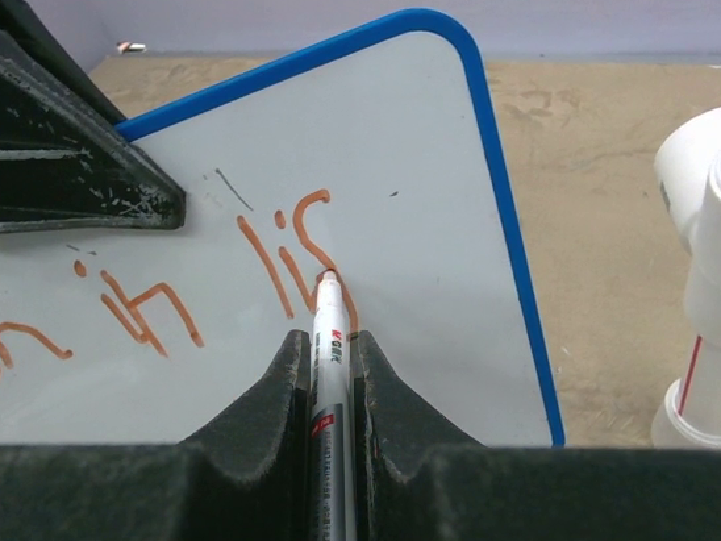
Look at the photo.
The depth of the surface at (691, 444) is 23.9 centimeters.
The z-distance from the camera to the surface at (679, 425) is 23.9 centimeters.
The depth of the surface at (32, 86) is 15.4 centimeters.
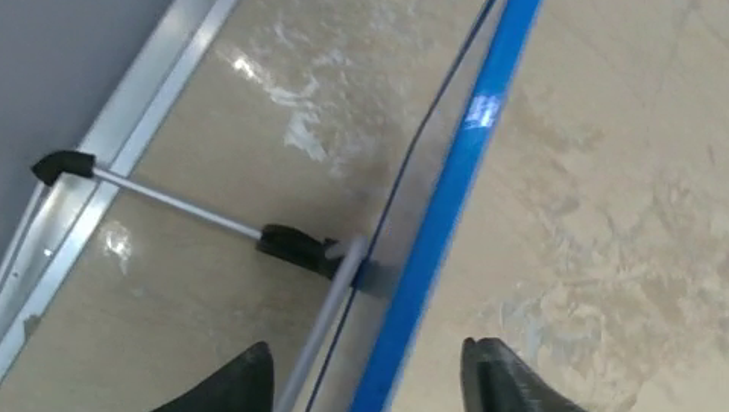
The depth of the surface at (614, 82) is 37.8 centimeters.
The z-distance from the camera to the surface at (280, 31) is 32.6 centimeters.
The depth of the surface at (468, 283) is 34.6 centimeters.
